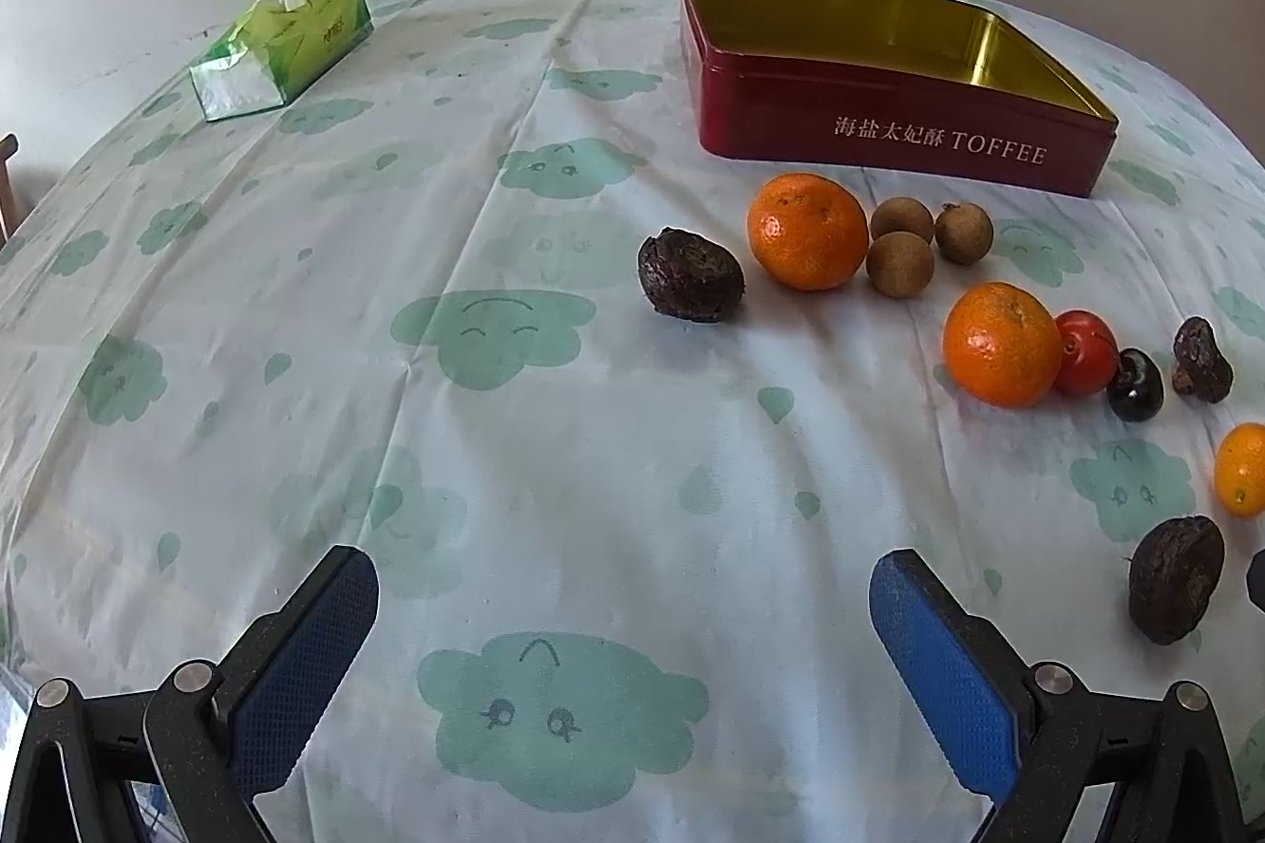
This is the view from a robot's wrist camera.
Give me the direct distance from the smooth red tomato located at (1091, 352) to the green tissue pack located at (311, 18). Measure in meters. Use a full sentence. The smooth red tomato located at (1091, 352) and the green tissue pack located at (311, 18) sit about 0.500 m from each other.
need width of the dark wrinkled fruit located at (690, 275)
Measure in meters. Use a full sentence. The width of the dark wrinkled fruit located at (690, 275) is 0.035 m.
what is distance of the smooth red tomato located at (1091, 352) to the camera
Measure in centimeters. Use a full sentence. From where the picture was taken, the smooth red tomato located at (1091, 352) is about 15.0 cm away.
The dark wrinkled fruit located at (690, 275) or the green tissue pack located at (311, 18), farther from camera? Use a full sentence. Between the dark wrinkled fruit located at (690, 275) and the green tissue pack located at (311, 18), the more distant from the lens is the green tissue pack.
